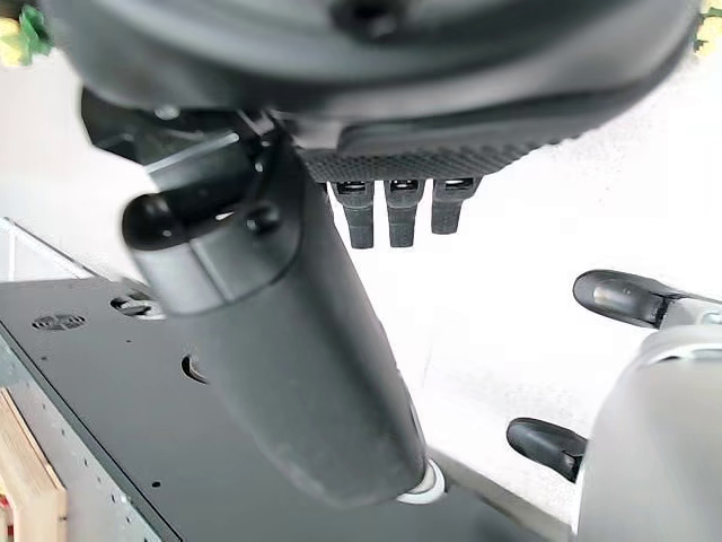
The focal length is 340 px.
1. How much distance separates the camera from the spot at pixel (49, 43)?
21.3 cm
2. what is distance of the spot at pixel (577, 219) to the camera
49.2 cm
3. Range to the spot at pixel (345, 429)?
6.8 cm
4. Figure out whether the spot at pixel (339, 443) or the spot at pixel (624, 355) is nearer the camera.
The spot at pixel (339, 443)
5. Calculate the distance from the spot at pixel (624, 355) to the spot at pixel (492, 128).
55.9 cm
6. Distance of the spot at pixel (538, 468) from the lens?
54.4 cm
7. depth from camera for the spot at pixel (492, 128)
6.2 cm
